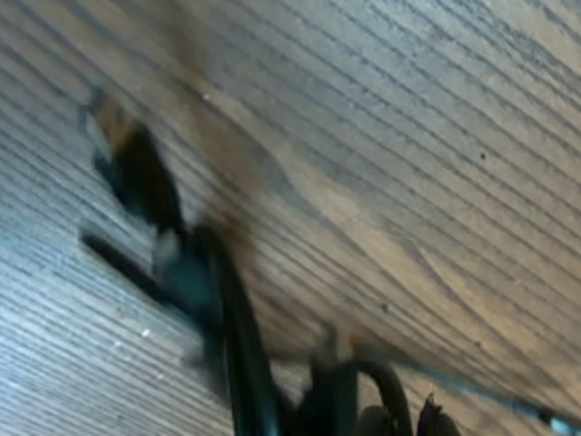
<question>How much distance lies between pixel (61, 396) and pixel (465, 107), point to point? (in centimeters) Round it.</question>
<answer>17 cm</answer>
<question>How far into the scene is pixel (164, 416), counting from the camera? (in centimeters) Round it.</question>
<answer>26 cm</answer>
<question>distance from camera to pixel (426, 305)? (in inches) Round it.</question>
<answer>10 in</answer>
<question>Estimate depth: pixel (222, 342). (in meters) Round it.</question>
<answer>0.25 m</answer>
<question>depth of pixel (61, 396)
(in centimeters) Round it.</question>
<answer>25 cm</answer>
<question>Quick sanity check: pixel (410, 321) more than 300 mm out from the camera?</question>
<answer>no</answer>
